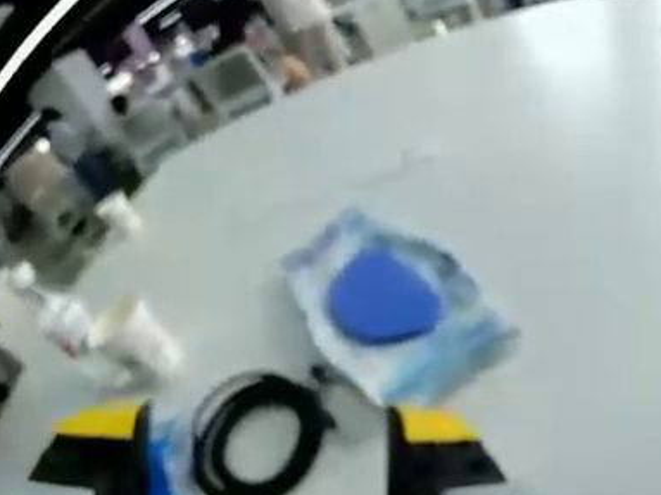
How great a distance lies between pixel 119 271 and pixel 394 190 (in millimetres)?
495

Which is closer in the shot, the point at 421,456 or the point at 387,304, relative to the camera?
the point at 421,456

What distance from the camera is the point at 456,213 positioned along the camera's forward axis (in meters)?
0.344

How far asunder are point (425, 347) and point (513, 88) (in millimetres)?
439

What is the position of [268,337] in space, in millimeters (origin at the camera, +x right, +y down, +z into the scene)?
(-55, 83, 327)

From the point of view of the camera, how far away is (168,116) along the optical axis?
258.4 centimetres

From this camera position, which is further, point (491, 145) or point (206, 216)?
point (206, 216)

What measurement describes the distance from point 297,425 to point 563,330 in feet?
0.659

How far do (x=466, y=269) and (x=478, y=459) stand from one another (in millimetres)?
234

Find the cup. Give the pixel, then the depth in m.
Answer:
(133, 338), 0.296 m

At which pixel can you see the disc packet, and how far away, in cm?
[392, 300], 28.3 cm

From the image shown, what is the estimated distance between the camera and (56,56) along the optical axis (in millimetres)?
3630

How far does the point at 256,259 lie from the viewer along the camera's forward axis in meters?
0.427

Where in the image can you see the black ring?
(206,444)

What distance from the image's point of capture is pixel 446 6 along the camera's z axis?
2394 mm

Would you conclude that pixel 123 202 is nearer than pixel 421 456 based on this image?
No

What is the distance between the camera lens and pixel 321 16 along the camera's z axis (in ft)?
7.224

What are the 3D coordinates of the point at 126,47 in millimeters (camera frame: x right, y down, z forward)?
(-1773, -1867, 2614)

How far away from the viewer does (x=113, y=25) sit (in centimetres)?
377.4

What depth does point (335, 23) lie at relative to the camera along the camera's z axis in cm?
258.8
